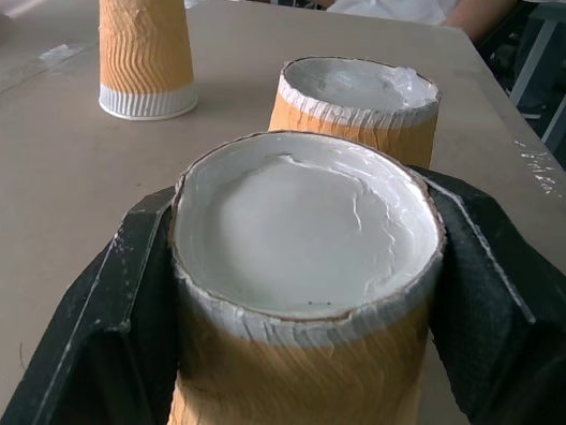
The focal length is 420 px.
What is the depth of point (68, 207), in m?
0.205
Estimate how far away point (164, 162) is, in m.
0.246
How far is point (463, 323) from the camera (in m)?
0.067
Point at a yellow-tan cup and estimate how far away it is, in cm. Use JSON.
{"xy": [378, 105], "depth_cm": 13.7}
